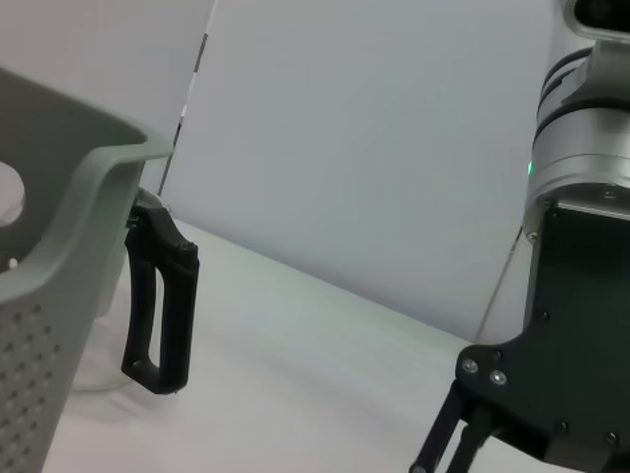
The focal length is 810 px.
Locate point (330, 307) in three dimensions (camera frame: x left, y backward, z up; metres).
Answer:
(-0.015, -0.780, -0.069)

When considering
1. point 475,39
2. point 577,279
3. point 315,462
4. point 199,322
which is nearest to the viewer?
point 577,279

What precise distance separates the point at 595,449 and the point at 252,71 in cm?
65.7

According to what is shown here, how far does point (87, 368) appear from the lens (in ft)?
1.669

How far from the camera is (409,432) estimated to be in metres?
0.582

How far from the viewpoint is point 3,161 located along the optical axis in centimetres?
33.4

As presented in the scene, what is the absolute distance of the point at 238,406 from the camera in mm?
534

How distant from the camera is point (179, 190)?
897mm

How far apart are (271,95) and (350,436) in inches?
16.58

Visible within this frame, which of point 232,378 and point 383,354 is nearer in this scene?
point 232,378

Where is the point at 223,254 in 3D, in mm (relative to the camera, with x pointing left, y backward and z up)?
(93, -833, -18)

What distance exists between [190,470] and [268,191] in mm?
459

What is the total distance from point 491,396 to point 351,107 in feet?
1.939

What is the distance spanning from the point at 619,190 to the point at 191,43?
24.09 inches

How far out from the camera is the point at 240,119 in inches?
34.05

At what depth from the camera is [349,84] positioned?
0.830 meters

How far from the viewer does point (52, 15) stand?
0.624 metres

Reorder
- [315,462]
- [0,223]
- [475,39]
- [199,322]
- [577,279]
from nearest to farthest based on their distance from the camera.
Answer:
1. [577,279]
2. [0,223]
3. [315,462]
4. [199,322]
5. [475,39]

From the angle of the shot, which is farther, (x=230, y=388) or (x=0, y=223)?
(x=230, y=388)

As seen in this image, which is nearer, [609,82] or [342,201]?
[609,82]

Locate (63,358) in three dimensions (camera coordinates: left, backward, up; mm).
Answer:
(87, -284, -42)

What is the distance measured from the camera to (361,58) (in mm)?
822
